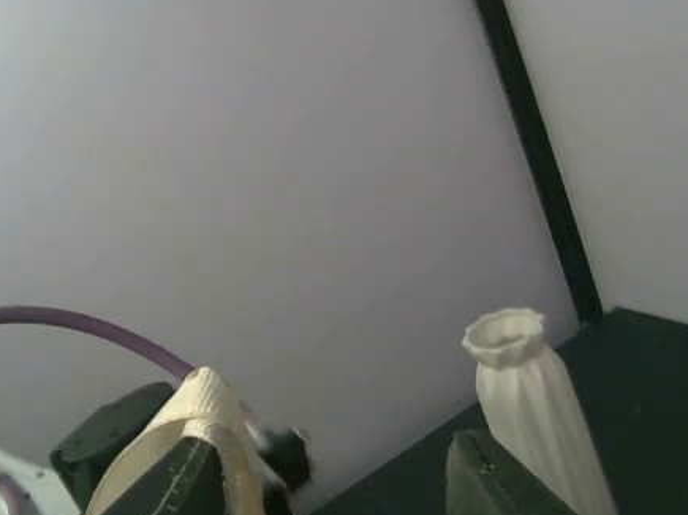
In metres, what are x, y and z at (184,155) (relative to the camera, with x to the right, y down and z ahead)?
(-0.193, -0.123, 0.740)

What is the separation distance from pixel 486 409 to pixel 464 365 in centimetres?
39.2

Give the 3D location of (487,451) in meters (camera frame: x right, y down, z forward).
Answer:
(0.020, 0.026, 0.085)

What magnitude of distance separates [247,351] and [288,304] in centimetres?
8.1

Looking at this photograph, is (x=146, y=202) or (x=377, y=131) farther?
(x=377, y=131)

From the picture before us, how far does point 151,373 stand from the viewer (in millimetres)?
753

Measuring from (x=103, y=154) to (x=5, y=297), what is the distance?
0.197m

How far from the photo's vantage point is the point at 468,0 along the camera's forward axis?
87.0 cm

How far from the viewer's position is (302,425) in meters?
0.843

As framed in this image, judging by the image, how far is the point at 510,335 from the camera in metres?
0.555

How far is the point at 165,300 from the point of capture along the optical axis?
2.463 ft

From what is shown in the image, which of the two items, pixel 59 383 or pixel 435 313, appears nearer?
pixel 59 383

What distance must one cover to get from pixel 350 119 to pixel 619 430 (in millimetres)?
499

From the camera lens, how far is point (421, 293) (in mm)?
893

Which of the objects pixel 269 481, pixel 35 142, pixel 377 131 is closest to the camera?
pixel 269 481

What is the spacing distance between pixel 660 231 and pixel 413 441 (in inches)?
17.54

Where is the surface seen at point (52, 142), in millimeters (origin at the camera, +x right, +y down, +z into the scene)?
(-328, -129, 681)

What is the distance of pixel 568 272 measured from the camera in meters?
0.987

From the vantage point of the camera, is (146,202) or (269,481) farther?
(146,202)

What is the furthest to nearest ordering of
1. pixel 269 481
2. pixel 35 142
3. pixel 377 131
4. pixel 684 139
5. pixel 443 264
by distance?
1. pixel 443 264
2. pixel 377 131
3. pixel 684 139
4. pixel 35 142
5. pixel 269 481

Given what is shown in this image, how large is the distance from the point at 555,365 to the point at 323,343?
1.225ft

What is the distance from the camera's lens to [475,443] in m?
0.090

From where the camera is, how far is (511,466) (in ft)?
0.259
